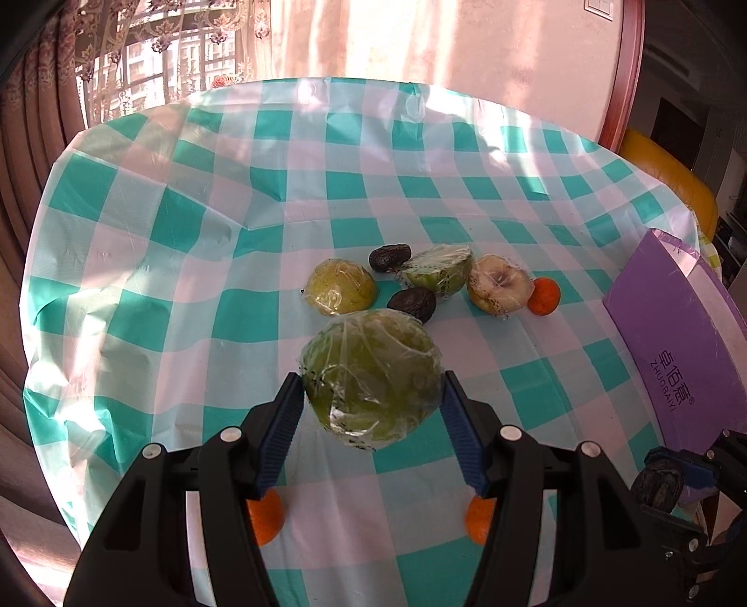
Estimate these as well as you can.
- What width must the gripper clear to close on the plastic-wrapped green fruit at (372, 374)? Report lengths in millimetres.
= 52
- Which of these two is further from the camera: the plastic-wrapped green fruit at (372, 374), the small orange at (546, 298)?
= small orange
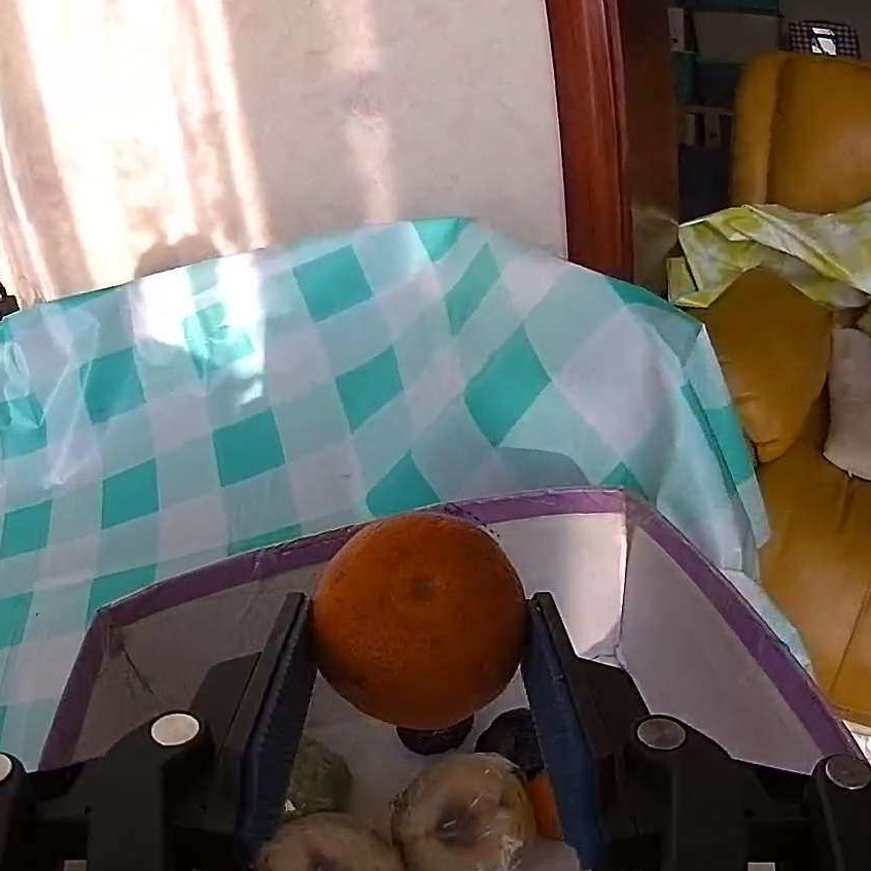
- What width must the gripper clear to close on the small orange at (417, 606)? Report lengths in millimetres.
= 37
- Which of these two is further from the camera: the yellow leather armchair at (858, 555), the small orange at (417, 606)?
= yellow leather armchair
